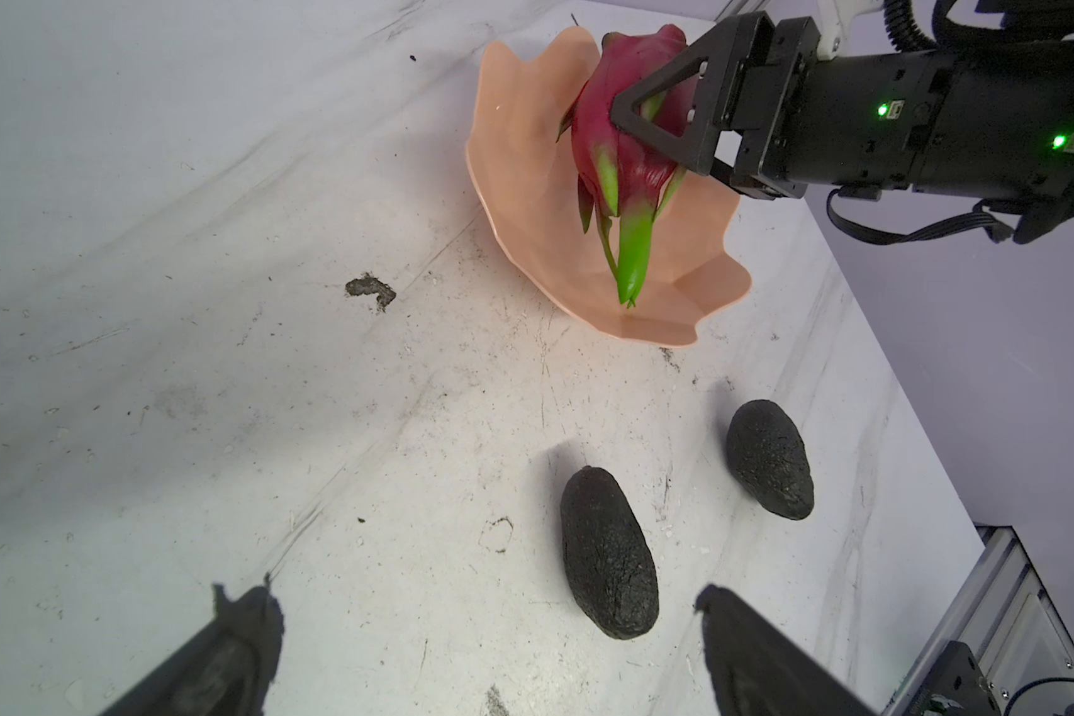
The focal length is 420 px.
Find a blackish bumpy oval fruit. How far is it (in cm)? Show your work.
Pixel: (607, 557)
Endpoints: (565, 569), (644, 538)
Size in pixels = √((644 − 565)² + (569 − 538)²) = 85 px
Actual size ≈ 5.1 cm
Distance from the camera = focal length × actual size ÷ size in pixels = 420 × 5.1 ÷ 85 = 25.2 cm
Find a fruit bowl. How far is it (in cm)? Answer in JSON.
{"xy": [523, 171], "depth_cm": 31.6}
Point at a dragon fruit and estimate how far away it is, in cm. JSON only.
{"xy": [624, 171], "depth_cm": 25.0}
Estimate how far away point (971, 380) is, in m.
0.494
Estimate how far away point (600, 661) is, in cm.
27.0
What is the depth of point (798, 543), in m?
0.368
